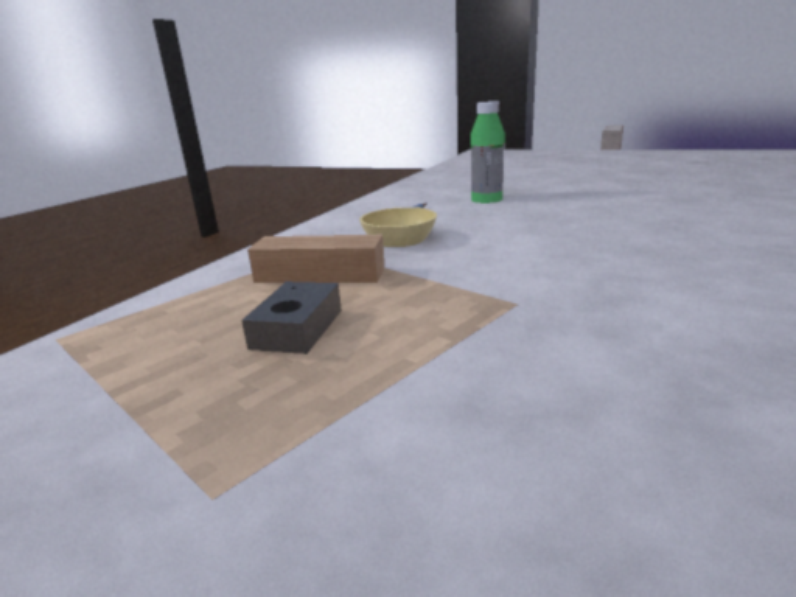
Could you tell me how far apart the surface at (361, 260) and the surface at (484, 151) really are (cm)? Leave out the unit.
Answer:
34.1
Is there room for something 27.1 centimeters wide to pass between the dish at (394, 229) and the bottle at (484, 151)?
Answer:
Nope.
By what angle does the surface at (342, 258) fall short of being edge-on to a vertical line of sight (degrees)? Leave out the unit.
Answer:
0
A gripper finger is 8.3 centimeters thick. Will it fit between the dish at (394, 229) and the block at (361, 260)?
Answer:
Nope.
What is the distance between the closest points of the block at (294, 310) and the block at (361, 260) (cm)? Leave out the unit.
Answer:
5.7
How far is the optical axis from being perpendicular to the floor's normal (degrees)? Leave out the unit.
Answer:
23
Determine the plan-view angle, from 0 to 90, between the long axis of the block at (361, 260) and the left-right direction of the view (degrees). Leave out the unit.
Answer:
8
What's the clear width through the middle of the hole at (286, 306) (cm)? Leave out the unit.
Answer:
2.4
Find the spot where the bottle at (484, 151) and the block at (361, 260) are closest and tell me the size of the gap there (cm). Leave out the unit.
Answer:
29.1
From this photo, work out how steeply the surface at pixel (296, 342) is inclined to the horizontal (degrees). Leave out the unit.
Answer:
90
